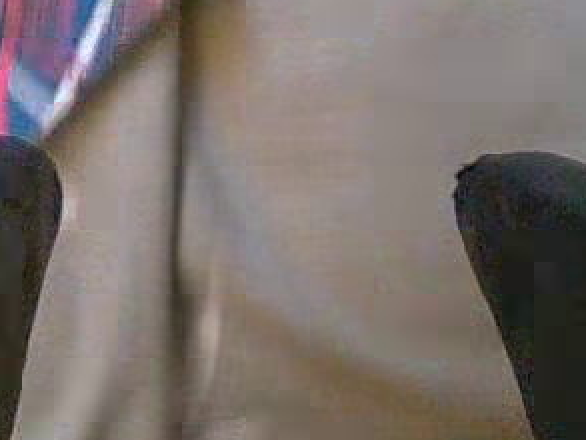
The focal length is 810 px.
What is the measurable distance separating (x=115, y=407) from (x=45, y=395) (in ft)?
0.070

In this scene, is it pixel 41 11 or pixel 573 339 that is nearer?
pixel 573 339

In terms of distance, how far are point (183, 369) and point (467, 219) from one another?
0.163m

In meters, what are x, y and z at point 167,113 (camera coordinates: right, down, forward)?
(-0.036, -0.030, 0.223)

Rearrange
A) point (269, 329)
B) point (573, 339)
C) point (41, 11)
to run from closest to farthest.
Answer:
point (573, 339), point (41, 11), point (269, 329)

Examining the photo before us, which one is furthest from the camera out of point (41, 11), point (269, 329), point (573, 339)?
point (269, 329)

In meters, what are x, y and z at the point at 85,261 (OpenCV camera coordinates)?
(-0.060, 0.012, 0.228)

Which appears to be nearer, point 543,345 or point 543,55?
point 543,345

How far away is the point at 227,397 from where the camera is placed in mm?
259

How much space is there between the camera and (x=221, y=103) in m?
0.224

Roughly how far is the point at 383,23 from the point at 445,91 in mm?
26

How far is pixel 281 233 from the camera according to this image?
0.765 feet

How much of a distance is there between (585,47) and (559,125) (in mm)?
23

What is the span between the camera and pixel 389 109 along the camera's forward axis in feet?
0.742

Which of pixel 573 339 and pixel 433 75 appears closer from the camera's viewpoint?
pixel 573 339

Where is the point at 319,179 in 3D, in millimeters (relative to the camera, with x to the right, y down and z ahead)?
(7, -12, 229)

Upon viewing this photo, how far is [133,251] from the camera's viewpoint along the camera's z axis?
0.750 ft

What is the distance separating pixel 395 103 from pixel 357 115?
0.037ft

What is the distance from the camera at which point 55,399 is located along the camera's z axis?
0.243 m

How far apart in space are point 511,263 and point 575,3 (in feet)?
0.509

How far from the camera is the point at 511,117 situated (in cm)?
22.7

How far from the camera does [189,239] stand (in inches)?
9.13

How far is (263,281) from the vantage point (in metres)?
0.239
